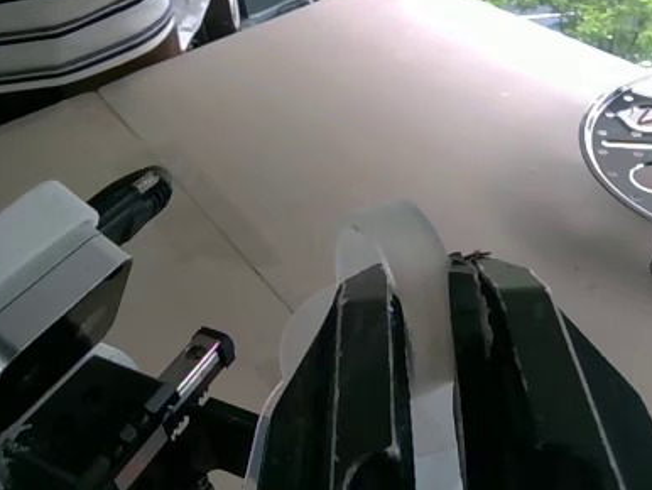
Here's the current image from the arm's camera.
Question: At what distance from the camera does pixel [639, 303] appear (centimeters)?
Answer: 37.9

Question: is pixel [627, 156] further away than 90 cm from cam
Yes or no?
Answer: No.

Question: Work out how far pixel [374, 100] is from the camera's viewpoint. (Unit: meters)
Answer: 0.583

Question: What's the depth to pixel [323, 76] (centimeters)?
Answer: 63.0

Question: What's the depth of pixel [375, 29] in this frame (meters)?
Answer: 0.692

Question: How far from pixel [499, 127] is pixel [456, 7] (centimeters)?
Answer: 23.9

